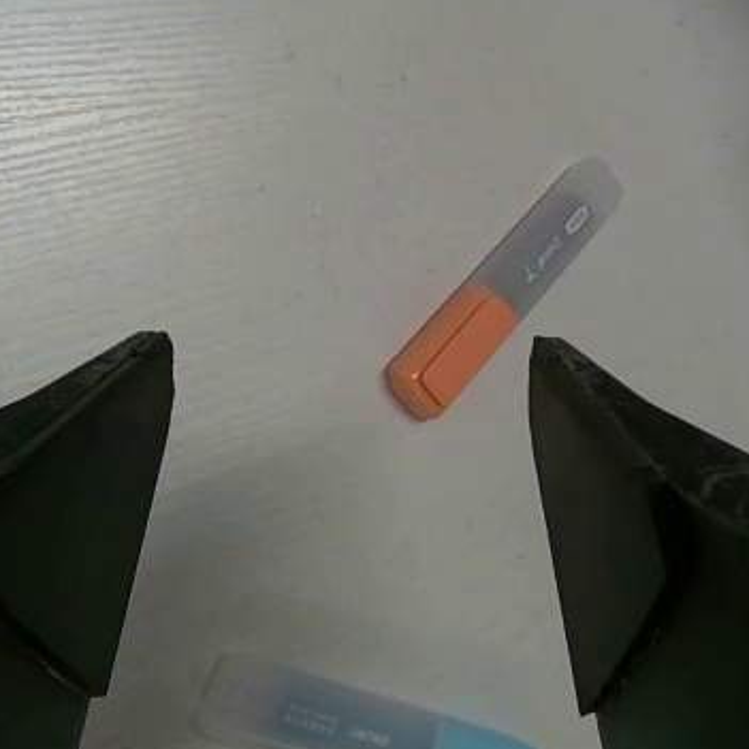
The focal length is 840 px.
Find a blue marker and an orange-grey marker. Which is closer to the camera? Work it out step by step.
Blue marker: at (372, 728), depth ~ 25.1 cm
Orange-grey marker: at (500, 295), depth ~ 28.5 cm
Comparison: 25.1 < 28.5
Answer: blue marker
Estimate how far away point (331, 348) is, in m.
0.267
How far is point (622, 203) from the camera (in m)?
0.331
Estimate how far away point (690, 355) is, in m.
0.343
